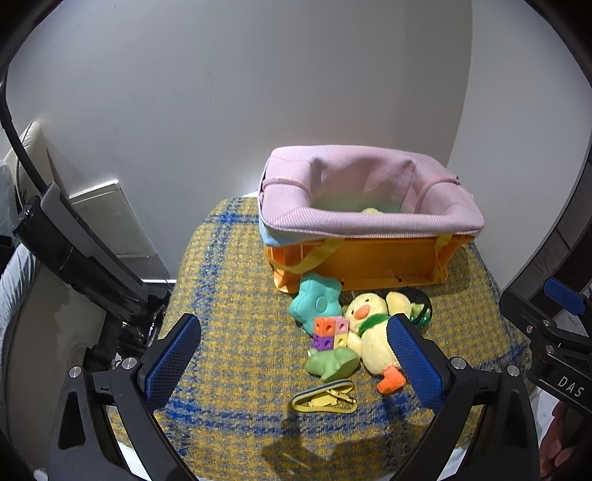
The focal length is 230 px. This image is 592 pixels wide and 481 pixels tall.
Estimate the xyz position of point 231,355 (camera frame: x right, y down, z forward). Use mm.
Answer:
(-81, 135, 268)

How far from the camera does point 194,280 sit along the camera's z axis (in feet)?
1.140

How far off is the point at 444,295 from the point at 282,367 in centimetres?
28.0

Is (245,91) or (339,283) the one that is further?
(245,91)

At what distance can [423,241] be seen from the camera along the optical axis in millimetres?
247

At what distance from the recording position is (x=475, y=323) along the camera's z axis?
0.269 m

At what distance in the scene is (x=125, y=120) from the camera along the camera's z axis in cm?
36.1

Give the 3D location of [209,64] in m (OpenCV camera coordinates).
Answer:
(-0.162, -0.365, 0.307)

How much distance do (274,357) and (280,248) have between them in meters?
0.143

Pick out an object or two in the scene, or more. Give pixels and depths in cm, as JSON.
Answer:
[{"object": "green plush toy", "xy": [333, 365], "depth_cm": 22.1}, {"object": "yellow plush duck", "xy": [370, 333], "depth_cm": 24.1}, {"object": "clip", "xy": [326, 398], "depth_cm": 22.6}, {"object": "teal plush flower", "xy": [315, 302], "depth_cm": 27.7}, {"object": "desk", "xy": [237, 296], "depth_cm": 32.9}, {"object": "pink fabric bag", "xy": [370, 225], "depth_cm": 22.3}]

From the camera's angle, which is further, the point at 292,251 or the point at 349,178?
the point at 349,178

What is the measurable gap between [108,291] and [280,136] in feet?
2.049

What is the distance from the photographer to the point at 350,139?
446 millimetres

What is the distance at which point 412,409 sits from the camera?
203 mm

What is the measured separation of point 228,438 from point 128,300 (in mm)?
601

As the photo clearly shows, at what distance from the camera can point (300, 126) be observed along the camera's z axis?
0.425 metres

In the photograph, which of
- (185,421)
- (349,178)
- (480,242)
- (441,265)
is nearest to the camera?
(185,421)

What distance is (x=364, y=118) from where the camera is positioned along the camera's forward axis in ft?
1.341
